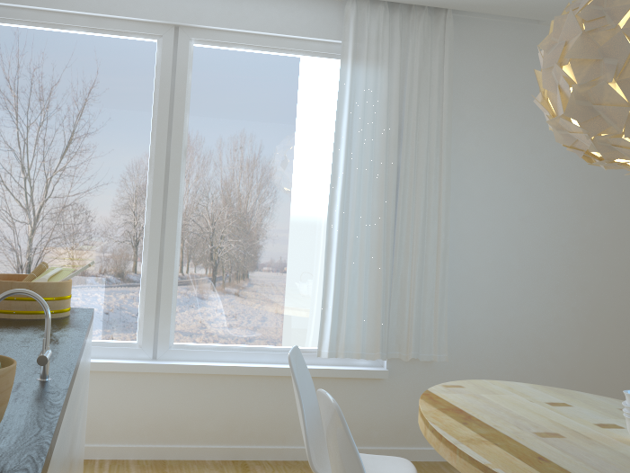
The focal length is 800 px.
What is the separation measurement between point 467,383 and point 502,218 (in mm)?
1702

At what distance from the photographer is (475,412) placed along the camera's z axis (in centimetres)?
293

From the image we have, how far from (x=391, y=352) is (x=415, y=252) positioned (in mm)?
600

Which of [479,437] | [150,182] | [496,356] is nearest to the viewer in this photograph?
[479,437]

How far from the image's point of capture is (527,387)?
3506 millimetres

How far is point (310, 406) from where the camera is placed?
3.13 metres

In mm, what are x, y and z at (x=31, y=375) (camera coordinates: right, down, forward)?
(-695, 341, 1937)

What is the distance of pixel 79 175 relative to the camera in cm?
443

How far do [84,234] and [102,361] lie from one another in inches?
28.1

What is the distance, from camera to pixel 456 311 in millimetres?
4881

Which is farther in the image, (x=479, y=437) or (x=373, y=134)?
(x=373, y=134)

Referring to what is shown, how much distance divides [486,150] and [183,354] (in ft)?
7.20

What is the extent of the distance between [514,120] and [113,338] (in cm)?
274

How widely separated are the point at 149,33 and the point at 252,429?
2.34 meters

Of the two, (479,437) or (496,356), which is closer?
(479,437)

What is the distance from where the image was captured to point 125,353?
176 inches

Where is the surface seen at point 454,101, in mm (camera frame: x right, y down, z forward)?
(845, -822, 4843)

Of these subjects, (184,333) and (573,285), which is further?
(573,285)

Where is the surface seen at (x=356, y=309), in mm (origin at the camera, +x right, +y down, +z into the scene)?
(237, 422, 4620)

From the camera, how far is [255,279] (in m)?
4.68

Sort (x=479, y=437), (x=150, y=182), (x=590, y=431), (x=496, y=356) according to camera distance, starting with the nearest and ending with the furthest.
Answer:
(x=479, y=437) < (x=590, y=431) < (x=150, y=182) < (x=496, y=356)

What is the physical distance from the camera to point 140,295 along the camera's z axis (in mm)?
4509

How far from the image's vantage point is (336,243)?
4.61m
